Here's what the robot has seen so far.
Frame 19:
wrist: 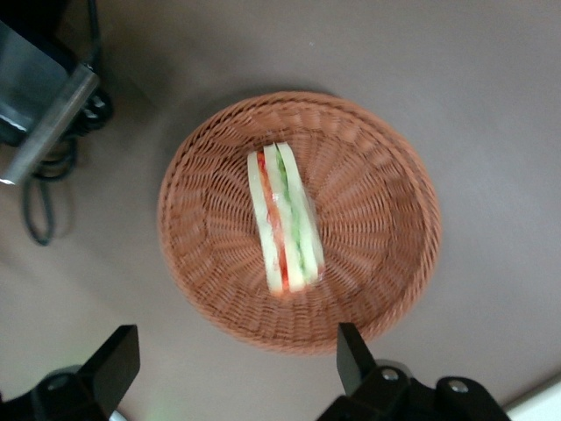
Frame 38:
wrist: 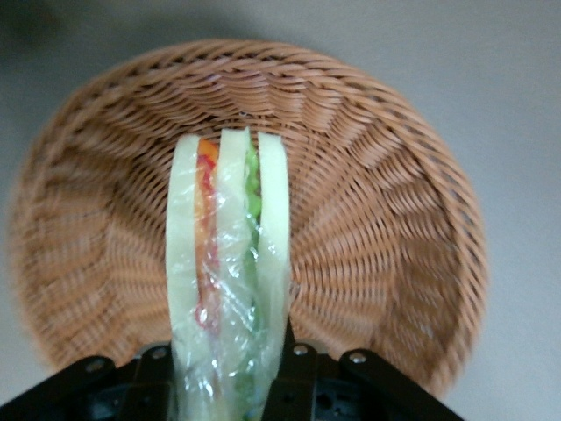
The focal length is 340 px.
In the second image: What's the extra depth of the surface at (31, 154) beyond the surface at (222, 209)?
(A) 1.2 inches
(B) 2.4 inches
B
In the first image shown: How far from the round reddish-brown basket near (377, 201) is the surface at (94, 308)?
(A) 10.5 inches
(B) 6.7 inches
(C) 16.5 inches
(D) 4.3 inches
C
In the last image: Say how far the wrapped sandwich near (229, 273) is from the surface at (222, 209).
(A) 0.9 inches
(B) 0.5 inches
A
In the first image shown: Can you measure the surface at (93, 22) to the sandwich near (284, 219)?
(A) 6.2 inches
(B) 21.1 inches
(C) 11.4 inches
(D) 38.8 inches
C
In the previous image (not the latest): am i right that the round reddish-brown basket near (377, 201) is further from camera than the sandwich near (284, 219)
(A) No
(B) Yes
B
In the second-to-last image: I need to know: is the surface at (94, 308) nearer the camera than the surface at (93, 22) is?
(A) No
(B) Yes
A
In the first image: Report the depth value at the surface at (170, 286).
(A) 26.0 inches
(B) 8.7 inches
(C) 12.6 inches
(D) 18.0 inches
D
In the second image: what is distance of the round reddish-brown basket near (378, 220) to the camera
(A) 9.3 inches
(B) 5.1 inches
A
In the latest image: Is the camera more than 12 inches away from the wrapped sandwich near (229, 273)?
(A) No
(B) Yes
A
